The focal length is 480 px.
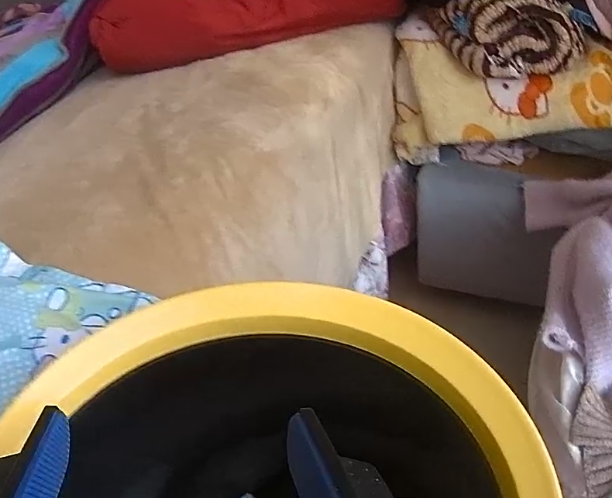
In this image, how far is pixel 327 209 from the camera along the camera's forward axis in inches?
21.12

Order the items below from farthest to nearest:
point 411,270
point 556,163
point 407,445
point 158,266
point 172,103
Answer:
point 411,270, point 556,163, point 172,103, point 158,266, point 407,445

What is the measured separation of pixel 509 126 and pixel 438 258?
9.79 inches

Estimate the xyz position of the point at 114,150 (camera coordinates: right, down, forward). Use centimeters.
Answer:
(-21.7, -11.9, 51.4)

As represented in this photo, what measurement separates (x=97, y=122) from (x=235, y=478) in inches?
19.83

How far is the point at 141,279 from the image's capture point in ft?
1.143

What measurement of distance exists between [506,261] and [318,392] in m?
0.545

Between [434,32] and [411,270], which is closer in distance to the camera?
[434,32]

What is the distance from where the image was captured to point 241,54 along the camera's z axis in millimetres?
655

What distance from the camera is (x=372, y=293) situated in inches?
26.79

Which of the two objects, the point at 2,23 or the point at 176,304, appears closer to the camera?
the point at 176,304

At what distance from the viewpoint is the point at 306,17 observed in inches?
25.28

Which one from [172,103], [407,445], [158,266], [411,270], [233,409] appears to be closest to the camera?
[407,445]

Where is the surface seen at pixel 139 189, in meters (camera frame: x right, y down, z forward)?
(-0.155, -0.058, 0.429)

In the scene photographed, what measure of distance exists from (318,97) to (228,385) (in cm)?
39.5

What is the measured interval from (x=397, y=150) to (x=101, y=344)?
1.920 feet

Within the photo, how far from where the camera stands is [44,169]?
0.529m

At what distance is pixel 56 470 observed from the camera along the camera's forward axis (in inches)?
3.59

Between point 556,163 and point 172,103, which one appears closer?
point 172,103

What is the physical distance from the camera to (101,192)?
44.1 cm

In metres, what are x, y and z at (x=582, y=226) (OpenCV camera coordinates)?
(0.288, -0.031, 0.427)

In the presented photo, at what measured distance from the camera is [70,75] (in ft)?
2.413

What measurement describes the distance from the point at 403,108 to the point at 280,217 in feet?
1.143
